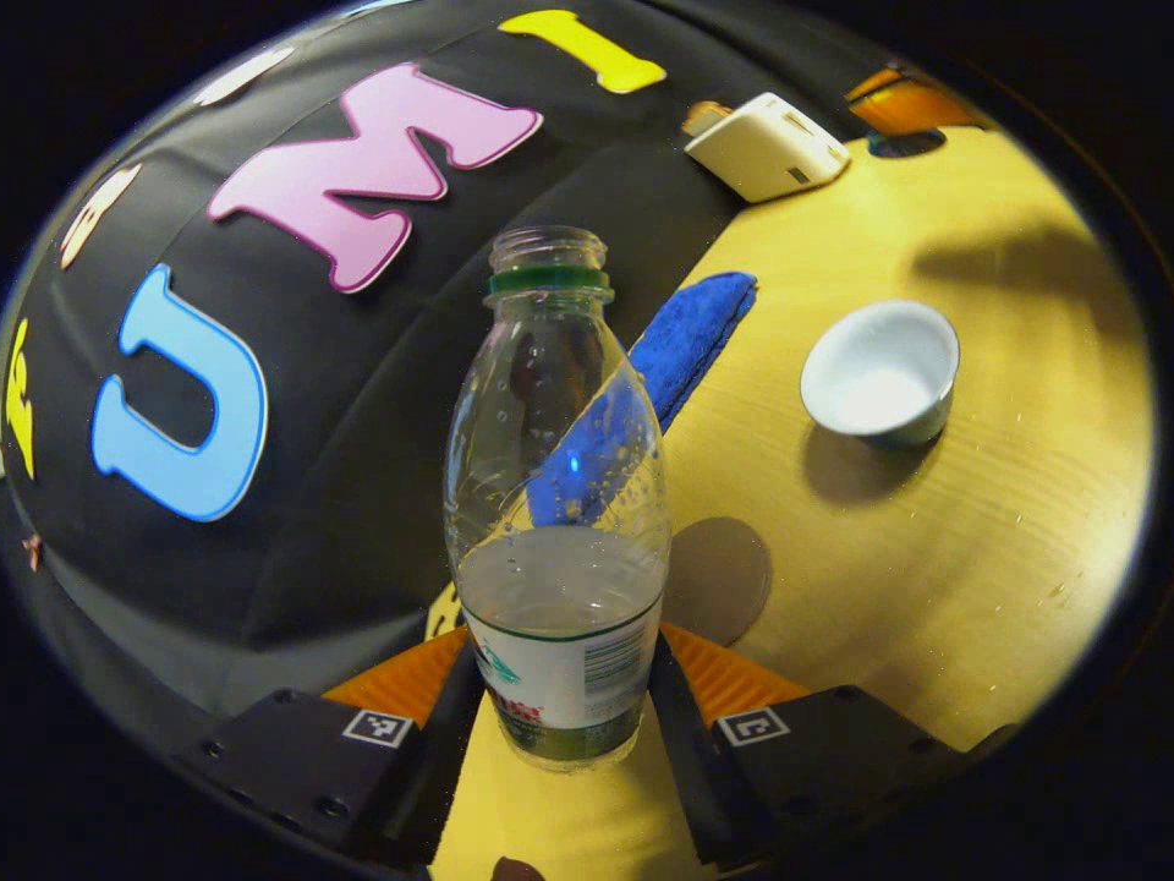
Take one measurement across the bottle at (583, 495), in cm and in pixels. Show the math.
Real size ~ 5.4 cm
Edge pixels: (445, 509), (664, 487)
Apparent size = sqrt((664 - 445)**2 + (509 - 487)**2) = 220 px
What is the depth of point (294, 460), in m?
0.381
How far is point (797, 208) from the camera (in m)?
0.336
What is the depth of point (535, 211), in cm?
36.7
